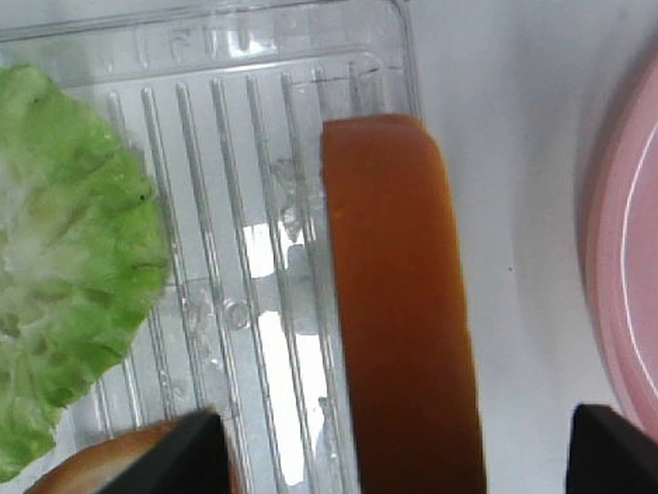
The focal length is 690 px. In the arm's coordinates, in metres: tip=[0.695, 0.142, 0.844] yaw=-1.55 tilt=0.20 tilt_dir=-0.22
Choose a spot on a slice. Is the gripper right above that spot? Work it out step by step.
Slice: at (403, 313)
Where the gripper would land: (392, 458)
Gap right in the picture ≈ 0.000 m
Gap up in the picture ≈ 0.031 m
Picture right, in the arm's axes = (cos(yaw), sin(yaw)) = (cos(-1.55), sin(-1.55)) = (0.021, -1.000)
Picture up, in the arm's axes = (-sin(yaw), cos(yaw)) = (1.000, 0.021)
Move = gap right · picture right + gap up · picture up = 0.000 · (0.021, -1.000) + 0.031 · (1.000, 0.021) = (0.031, 0.001) m
Goal = tip + move = (0.695, 0.142) + (0.031, 0.001) = (0.726, 0.143) m
Length of the move = √(0.031² + 0.001²) = 0.031 m
Lined up (within 0.02 m)? 0.031 ≥ 0.02, so no
